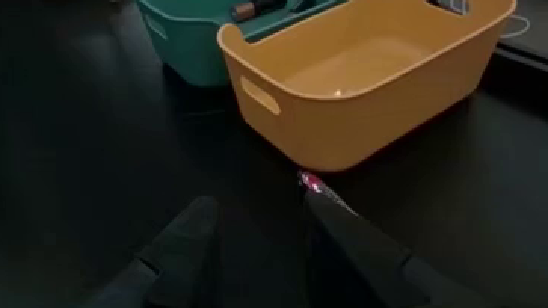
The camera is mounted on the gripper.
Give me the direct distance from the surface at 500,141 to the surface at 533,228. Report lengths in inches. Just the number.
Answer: 2.5
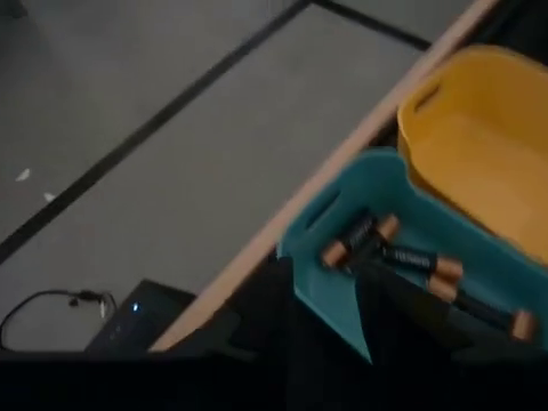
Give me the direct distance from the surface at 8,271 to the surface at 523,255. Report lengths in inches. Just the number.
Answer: 56.9
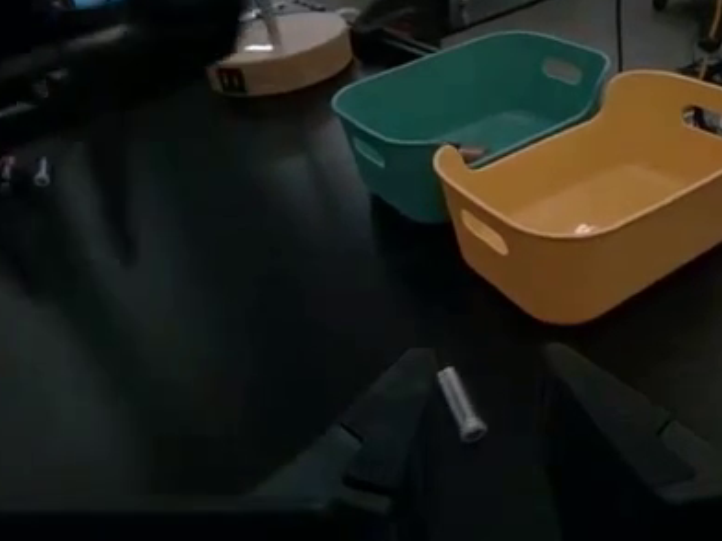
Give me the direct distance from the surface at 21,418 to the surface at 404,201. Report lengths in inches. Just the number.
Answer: 8.4
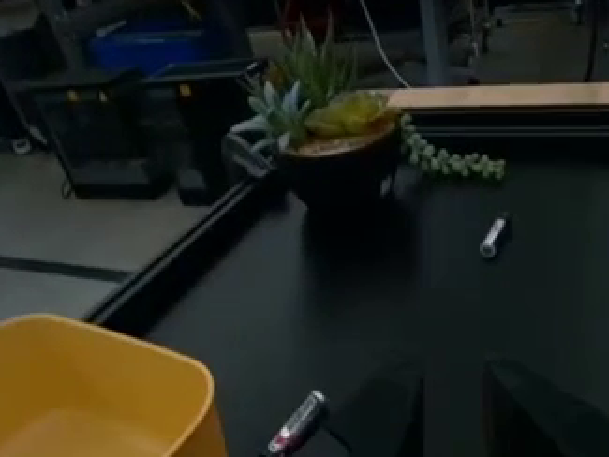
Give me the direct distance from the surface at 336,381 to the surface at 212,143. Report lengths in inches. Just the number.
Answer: 86.4
